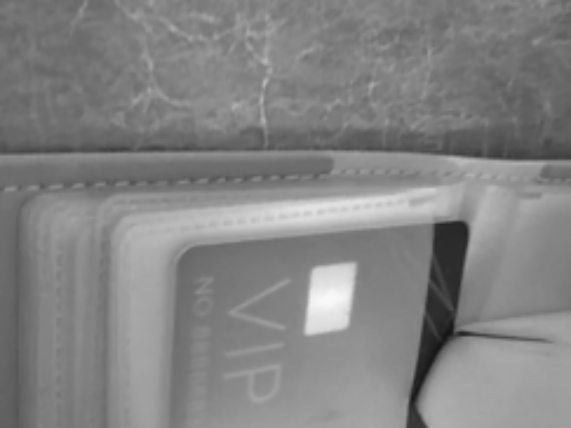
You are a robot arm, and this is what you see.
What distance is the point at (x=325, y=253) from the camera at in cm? 11.4cm.
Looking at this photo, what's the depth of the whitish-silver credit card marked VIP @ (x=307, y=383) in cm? 11.8cm.
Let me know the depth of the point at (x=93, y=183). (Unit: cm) 9.3cm.
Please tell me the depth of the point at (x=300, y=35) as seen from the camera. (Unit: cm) 10.5cm.
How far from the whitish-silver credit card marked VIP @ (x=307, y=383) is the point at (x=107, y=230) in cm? 4.6cm.
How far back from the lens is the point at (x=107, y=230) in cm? 9.3cm.
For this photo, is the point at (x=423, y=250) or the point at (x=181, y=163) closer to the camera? The point at (x=181, y=163).
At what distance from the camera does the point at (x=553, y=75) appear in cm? 13.7cm.
